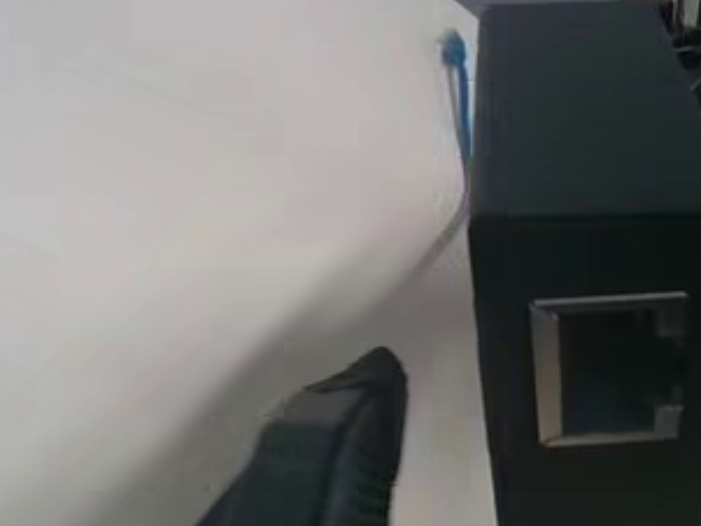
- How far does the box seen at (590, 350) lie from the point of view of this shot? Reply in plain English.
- Around 84 millimeters.
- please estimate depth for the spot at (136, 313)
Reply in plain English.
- Roughly 252 millimeters from the viewpoint.
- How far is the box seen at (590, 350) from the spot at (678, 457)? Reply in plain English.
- Roughly 16 millimeters in a straight line.
